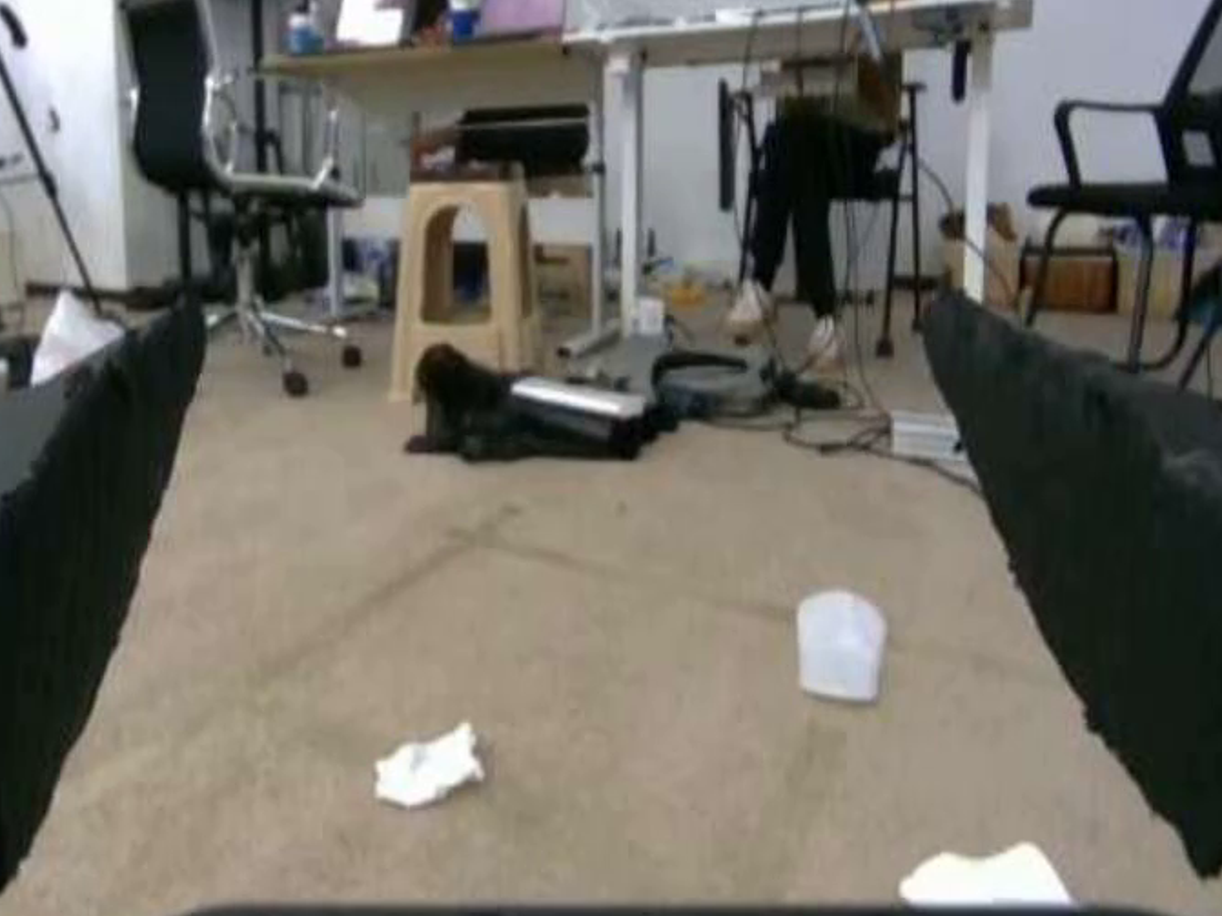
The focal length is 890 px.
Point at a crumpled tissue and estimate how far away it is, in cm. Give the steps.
Position in the image: (428, 771)
Edge pixels: (373, 790), (479, 752)
Apparent size = √((479 - 373)² + (790 - 752)²) = 113 px
True size ≈ 10.9 cm
Depth = focal length × true size / apparent size = 890 × 10.9 / 113 = 85.8 cm
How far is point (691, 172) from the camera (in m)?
4.56
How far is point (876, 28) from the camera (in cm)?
223.7
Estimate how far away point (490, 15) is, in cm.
283.7
